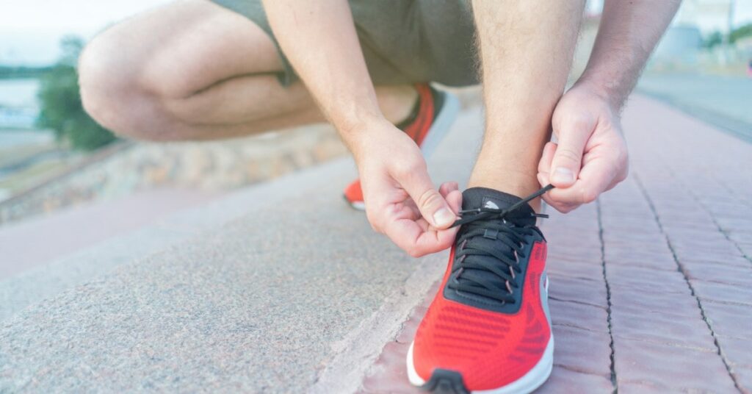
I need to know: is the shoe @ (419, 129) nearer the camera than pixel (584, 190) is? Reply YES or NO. NO
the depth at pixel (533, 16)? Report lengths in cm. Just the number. 45.7
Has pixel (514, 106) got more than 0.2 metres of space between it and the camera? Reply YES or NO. YES
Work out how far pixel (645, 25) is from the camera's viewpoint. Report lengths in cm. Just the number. 50.7
